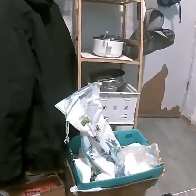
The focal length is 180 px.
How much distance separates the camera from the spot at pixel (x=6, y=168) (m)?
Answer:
~0.543 meters
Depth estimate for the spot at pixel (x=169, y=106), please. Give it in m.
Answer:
~1.908 meters
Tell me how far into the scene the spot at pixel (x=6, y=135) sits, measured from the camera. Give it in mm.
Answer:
~515 millimeters
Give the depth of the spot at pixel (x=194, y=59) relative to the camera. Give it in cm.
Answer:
~173.2 centimeters
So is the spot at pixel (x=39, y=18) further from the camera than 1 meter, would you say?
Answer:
No
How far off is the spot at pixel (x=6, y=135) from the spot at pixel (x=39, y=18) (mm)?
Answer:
~432 millimeters
